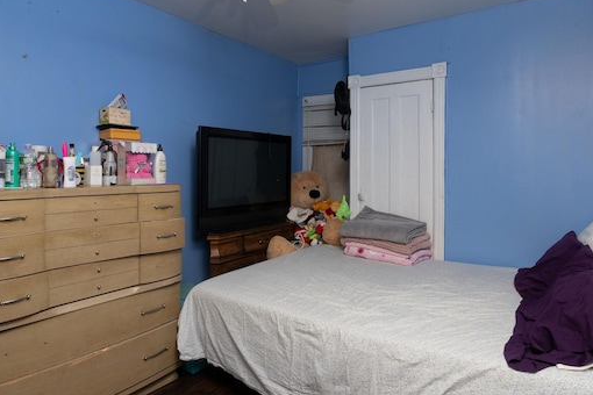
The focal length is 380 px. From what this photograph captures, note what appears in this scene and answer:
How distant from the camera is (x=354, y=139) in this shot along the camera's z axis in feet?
11.0

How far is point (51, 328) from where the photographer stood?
172 cm

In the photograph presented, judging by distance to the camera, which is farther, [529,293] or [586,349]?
[529,293]

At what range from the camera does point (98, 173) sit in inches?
79.9

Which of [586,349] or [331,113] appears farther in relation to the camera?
[331,113]

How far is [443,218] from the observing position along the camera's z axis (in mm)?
2948

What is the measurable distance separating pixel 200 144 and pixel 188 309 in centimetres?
117

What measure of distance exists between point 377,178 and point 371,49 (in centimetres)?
111

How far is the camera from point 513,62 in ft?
8.66

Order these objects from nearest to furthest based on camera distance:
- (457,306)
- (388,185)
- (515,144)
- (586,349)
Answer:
1. (586,349)
2. (457,306)
3. (515,144)
4. (388,185)

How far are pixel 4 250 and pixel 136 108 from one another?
1347 millimetres

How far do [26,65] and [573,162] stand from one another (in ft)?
11.0

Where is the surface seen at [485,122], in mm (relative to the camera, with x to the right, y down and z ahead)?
(1388, -550, 2761)

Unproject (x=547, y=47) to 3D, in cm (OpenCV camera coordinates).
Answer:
(168, -101, 253)

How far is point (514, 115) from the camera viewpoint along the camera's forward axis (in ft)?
8.71

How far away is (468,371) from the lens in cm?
132

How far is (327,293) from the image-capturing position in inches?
79.7

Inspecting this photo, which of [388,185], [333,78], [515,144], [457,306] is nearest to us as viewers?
[457,306]

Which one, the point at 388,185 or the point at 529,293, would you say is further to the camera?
the point at 388,185

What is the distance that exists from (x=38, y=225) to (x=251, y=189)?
5.79ft

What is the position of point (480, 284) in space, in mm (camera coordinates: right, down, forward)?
(1071, 504, 2182)

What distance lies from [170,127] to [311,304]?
178 cm

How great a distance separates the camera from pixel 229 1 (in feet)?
8.54
